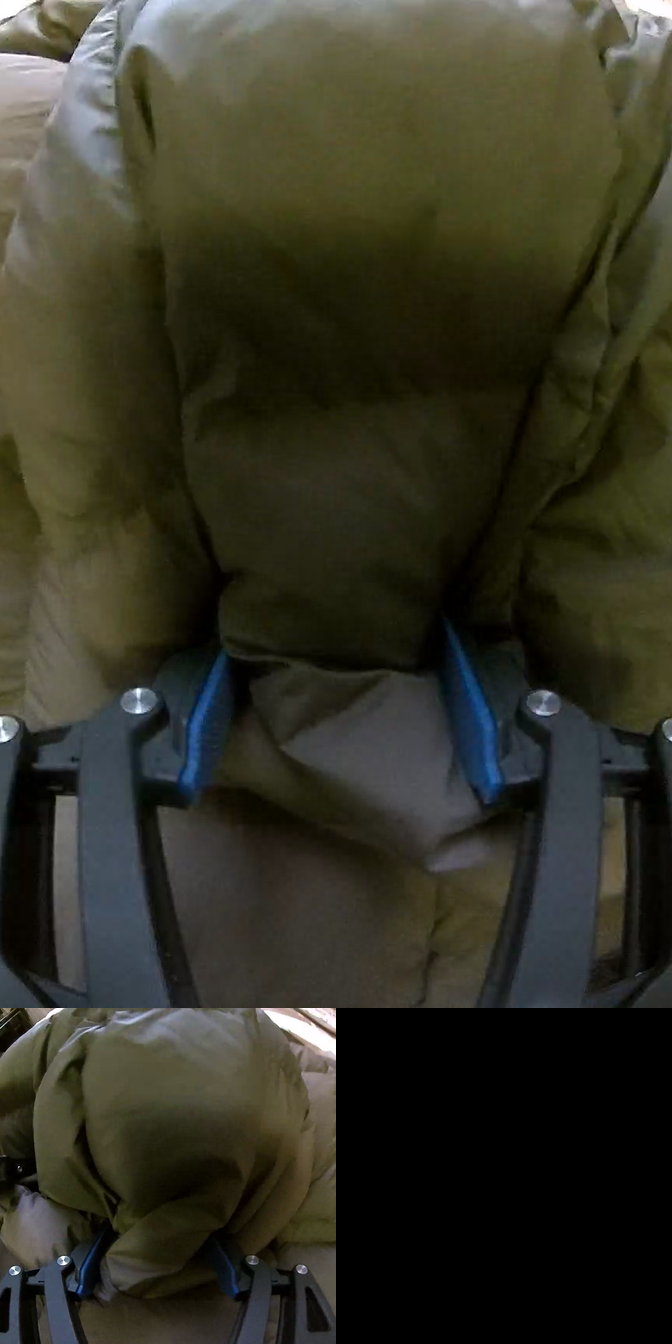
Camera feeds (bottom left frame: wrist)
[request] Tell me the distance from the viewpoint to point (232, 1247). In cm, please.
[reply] It's 9.2 centimetres away.
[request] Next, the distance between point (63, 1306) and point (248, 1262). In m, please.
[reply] Straight line: 0.086 metres.
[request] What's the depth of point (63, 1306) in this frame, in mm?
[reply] It's roughly 48 millimetres from the lens.
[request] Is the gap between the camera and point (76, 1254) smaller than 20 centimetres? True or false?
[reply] true
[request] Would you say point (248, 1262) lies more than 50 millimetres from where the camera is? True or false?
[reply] true
